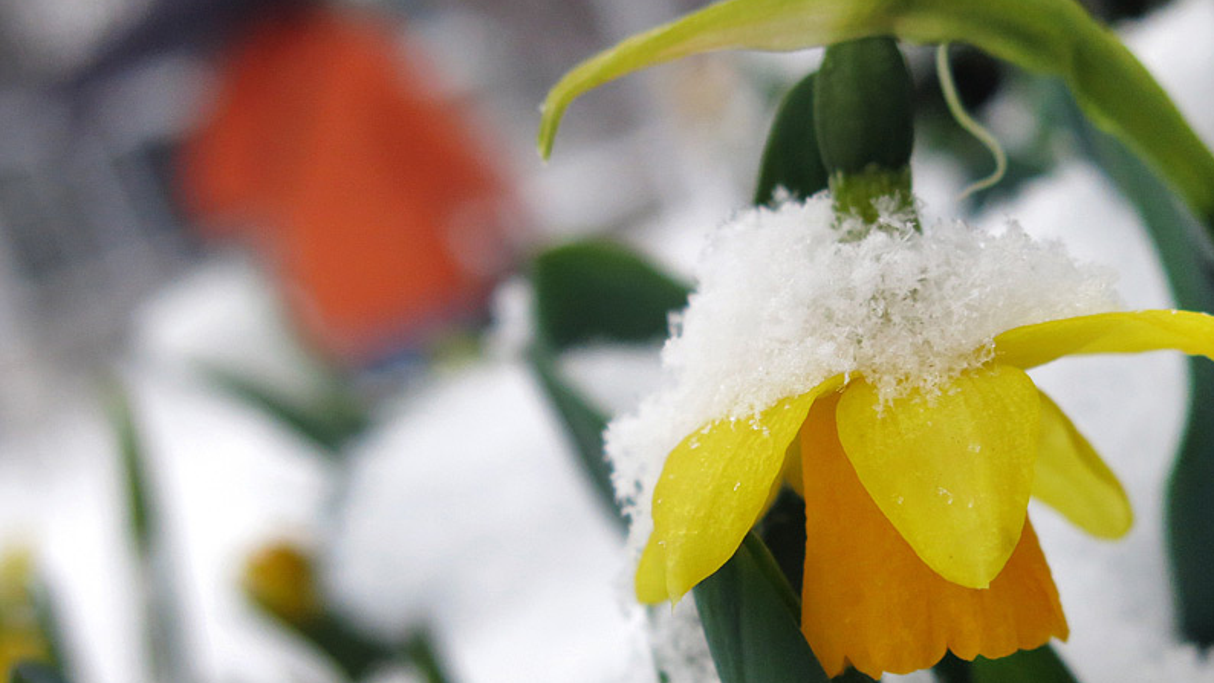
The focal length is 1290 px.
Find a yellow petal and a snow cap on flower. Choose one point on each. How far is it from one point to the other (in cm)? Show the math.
Yellow petal: at (1130, 338), depth ≈ 10.4 cm
Snow cap on flower: at (837, 320), depth ≈ 10.9 cm
Difference in the image plane ≈ 2.3 cm
Depth difference = 10.9 - 10.4 = 0.5 cm
Straight-line distance = √(difference in the image plane² + depth difference²) = √(2.3² + 0.5²) = 2.4 cm
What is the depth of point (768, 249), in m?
0.115
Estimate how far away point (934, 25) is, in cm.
11.1
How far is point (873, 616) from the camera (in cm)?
10.1
